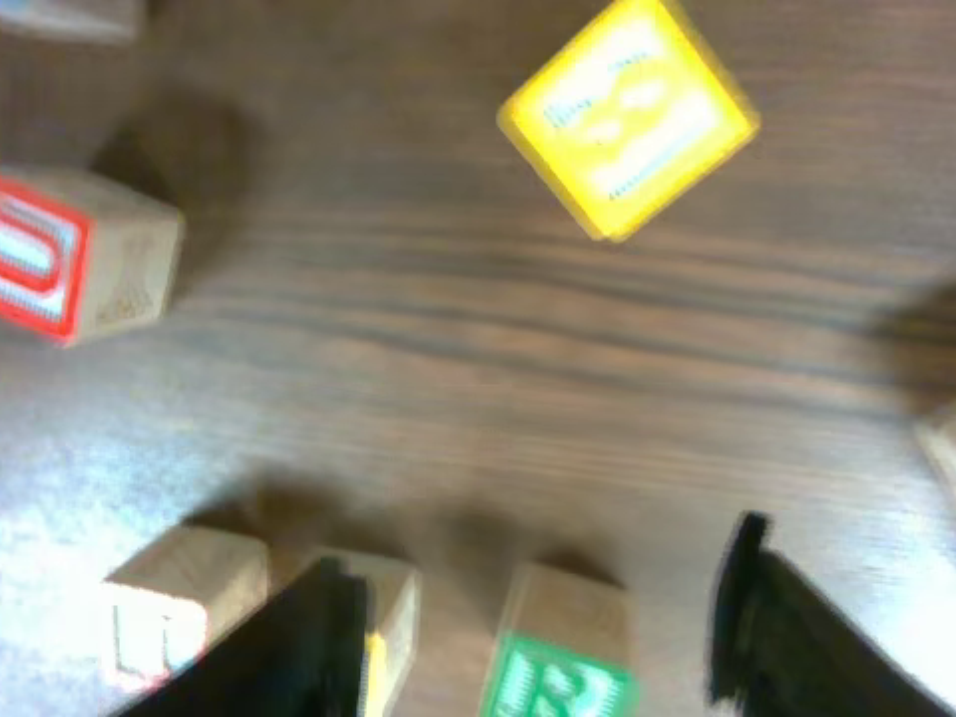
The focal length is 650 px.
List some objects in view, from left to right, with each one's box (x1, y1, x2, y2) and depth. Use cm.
- wooden toy block: [102, 526, 269, 689]; 15.8 cm
- wooden toy block: [311, 548, 422, 717]; 16.9 cm
- wooden toy block: [480, 566, 635, 717]; 14.4 cm
- wooden toy block: [498, 0, 759, 241]; 11.3 cm

